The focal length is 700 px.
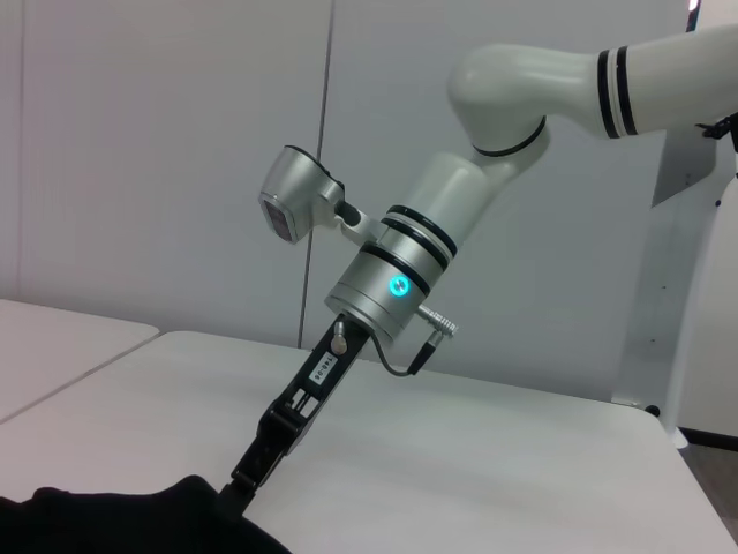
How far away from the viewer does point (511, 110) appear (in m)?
0.487

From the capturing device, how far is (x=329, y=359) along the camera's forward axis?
45.7cm

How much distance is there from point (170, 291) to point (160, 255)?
46 millimetres

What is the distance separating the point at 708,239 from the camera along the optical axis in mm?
1922

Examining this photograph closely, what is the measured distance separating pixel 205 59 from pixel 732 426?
2077 millimetres

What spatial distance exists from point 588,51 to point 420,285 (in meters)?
0.428

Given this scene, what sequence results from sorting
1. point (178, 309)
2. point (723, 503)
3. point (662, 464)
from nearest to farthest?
point (662, 464), point (178, 309), point (723, 503)

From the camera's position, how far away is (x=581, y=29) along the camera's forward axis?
754 millimetres

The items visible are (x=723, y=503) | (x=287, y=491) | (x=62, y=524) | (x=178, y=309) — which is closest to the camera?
(x=62, y=524)

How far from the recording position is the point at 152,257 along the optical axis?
87.8cm

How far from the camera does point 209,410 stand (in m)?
0.643

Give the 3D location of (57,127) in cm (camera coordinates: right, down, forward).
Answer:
(-37.0, -18.7, 86.4)

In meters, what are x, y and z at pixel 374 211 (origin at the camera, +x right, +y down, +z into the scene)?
(0.015, -0.081, 0.828)

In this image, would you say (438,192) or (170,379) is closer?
(438,192)

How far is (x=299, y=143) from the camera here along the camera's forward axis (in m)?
0.827

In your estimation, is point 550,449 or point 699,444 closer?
point 550,449

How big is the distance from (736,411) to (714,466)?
201mm

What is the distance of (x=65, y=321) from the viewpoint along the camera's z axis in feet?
2.790

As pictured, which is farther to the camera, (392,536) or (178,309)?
(178,309)

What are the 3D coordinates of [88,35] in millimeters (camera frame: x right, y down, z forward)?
(-322, -290, 838)

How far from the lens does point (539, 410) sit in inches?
28.86

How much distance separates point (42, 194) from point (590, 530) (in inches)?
28.85

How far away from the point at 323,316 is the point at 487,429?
0.271 metres
